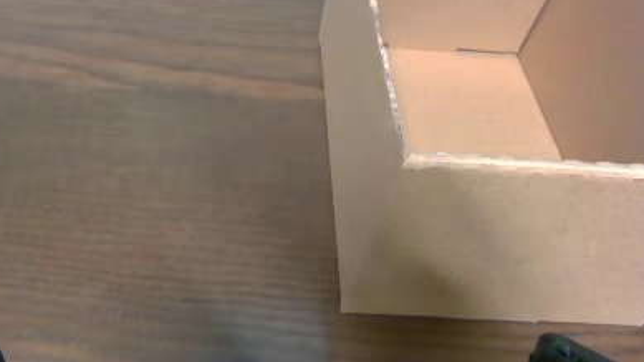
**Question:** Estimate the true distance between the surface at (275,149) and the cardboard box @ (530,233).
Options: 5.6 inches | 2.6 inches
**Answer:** 5.6 inches

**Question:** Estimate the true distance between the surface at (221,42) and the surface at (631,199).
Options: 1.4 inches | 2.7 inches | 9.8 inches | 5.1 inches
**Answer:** 9.8 inches

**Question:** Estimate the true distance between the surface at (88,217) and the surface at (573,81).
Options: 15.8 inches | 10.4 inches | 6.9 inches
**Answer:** 10.4 inches

